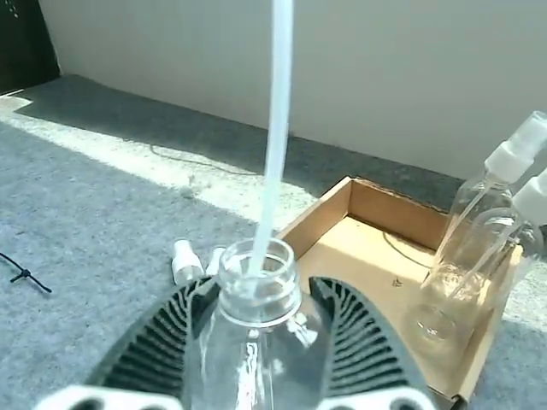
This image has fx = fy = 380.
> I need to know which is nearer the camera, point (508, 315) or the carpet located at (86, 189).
point (508, 315)
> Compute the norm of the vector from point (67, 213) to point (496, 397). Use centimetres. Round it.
about 39 cm
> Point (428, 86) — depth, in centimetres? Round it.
about 40 cm
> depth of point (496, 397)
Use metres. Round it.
about 0.24 m
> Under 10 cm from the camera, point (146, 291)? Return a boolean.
false
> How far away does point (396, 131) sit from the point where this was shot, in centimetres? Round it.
about 45 cm
